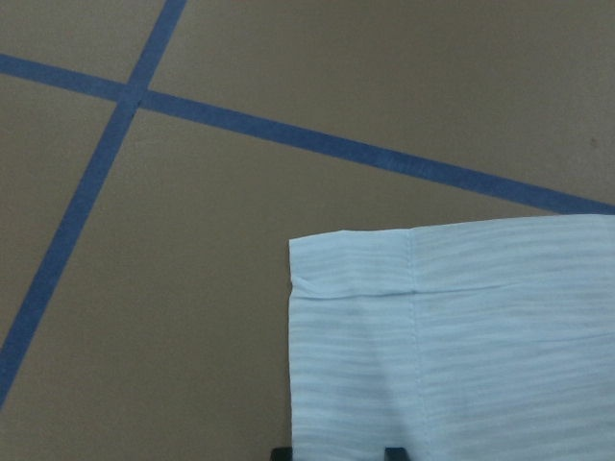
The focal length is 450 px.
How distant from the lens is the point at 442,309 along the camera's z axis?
172mm

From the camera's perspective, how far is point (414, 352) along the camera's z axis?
0.167m

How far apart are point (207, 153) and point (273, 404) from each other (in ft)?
0.353

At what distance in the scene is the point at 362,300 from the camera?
17.4 cm

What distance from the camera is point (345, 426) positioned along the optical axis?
0.159 meters

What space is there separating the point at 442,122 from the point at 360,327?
98 mm

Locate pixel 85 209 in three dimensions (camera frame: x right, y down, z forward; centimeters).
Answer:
(-9.4, -1.0, 18.8)

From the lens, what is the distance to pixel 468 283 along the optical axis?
0.576 feet

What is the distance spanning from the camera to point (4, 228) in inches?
7.30

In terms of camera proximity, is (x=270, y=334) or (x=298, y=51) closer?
(x=270, y=334)

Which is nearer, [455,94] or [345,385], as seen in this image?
[345,385]

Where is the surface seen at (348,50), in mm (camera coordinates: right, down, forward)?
(19, -86, 211)

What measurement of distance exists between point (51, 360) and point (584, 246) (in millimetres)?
214

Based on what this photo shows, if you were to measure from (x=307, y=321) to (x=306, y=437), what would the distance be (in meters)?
0.041

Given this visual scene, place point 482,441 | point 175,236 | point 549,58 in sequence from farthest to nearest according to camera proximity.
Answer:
point 549,58 → point 175,236 → point 482,441

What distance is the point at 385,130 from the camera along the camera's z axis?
0.198 m

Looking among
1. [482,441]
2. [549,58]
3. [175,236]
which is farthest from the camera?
[549,58]

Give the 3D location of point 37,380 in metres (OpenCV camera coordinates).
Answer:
(-0.101, 0.055, 0.167)

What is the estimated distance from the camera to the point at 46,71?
0.685 ft

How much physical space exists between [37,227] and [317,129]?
12.5 cm

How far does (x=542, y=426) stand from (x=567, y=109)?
0.136m

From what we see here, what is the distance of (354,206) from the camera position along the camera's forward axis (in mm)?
187

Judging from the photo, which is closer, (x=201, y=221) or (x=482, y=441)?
(x=482, y=441)
